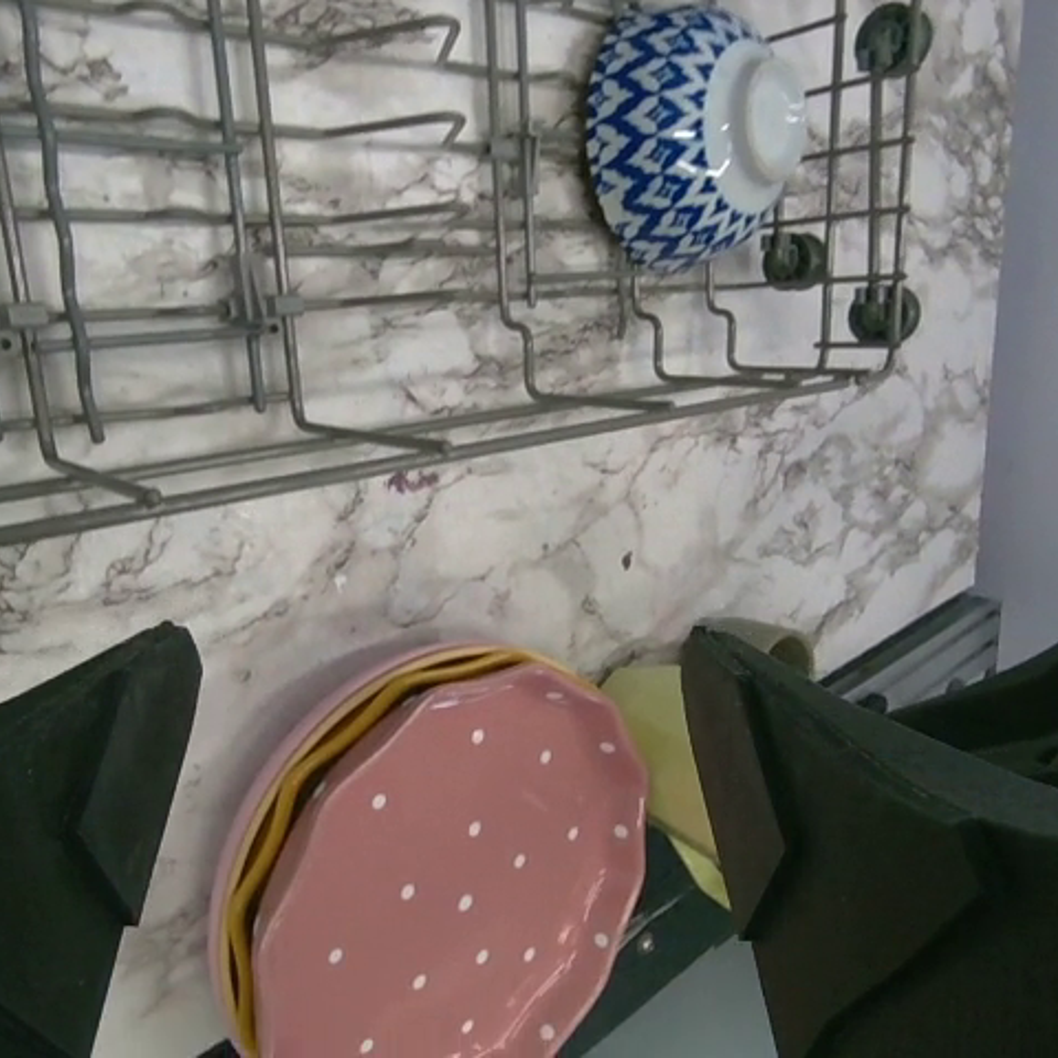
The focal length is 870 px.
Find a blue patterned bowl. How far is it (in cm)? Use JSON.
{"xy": [697, 115], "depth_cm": 35.0}
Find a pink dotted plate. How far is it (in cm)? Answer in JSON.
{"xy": [448, 904], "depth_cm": 34.4}
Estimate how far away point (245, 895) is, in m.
0.296
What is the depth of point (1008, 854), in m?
0.062
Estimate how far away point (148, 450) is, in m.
0.288
